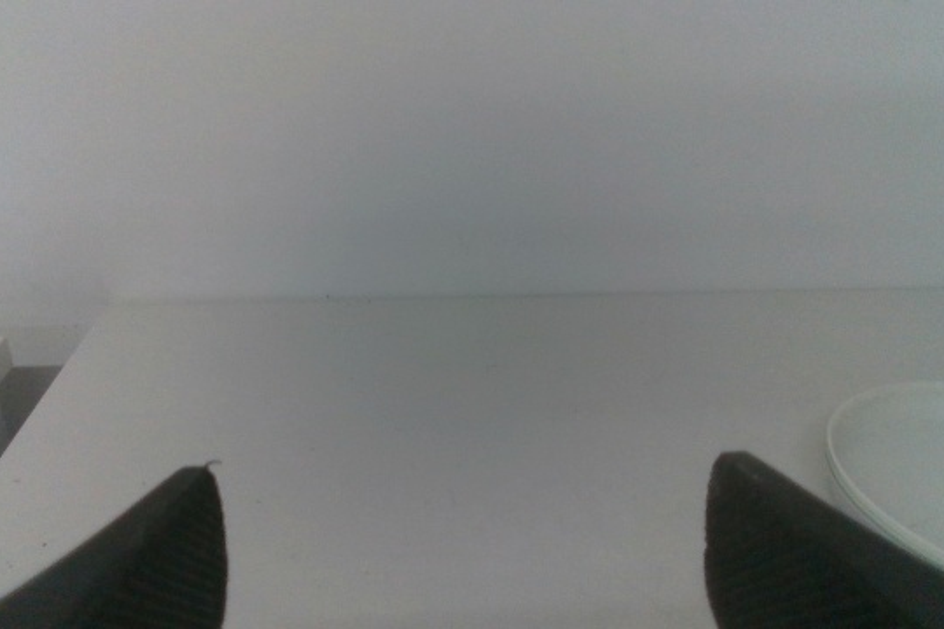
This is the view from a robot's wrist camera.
Query: How far from the tips of my gripper is the white slab @ <469, 444>? Round it.
Result: It's 35 cm.
